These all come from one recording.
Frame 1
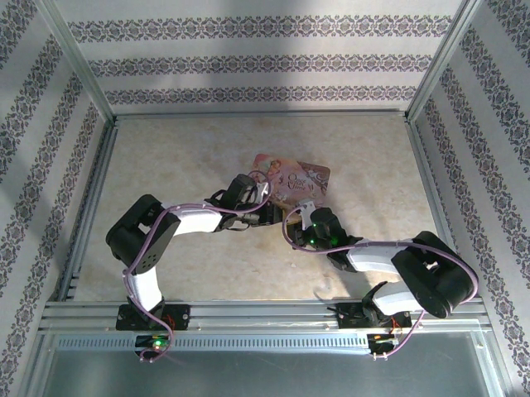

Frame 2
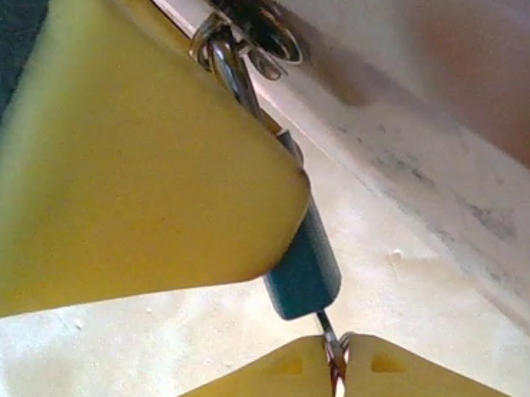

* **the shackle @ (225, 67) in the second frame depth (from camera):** 75 mm
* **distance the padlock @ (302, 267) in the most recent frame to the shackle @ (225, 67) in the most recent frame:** 30 mm
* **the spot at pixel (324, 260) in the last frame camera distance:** 84 mm
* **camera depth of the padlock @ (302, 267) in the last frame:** 82 mm
